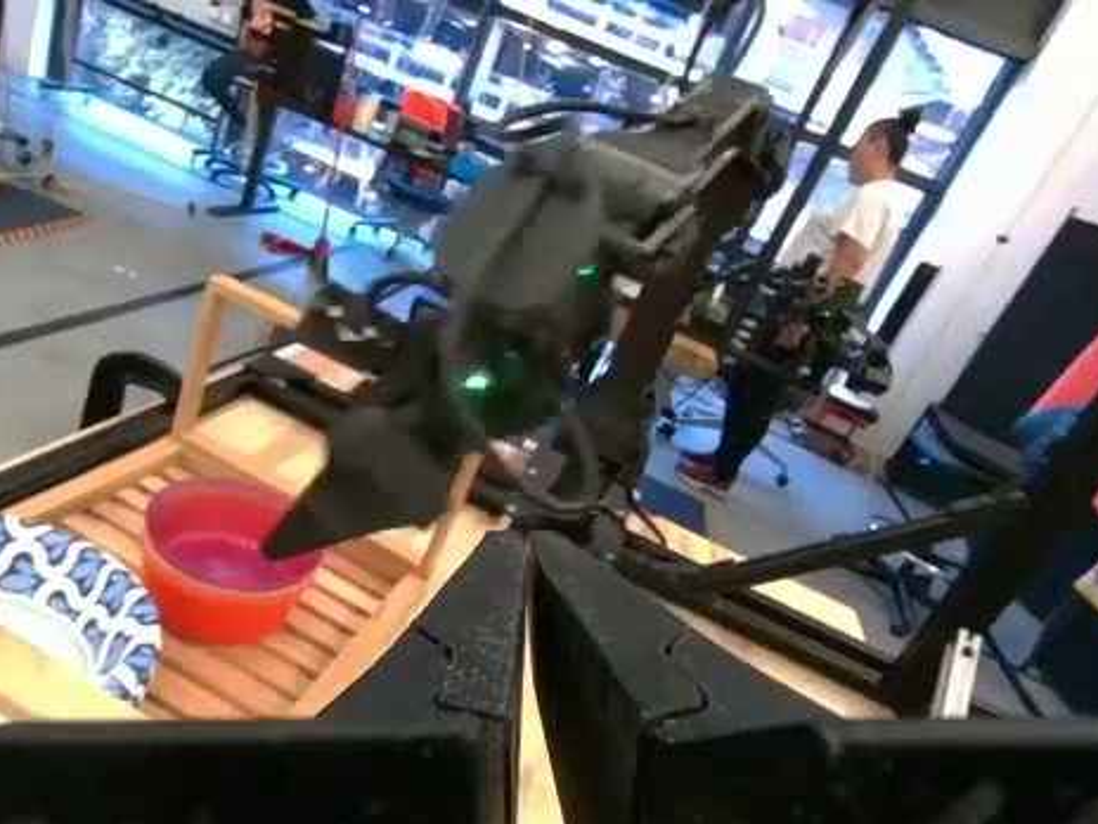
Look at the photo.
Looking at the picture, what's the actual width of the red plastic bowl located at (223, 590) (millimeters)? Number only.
113
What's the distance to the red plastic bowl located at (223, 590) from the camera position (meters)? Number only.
0.473
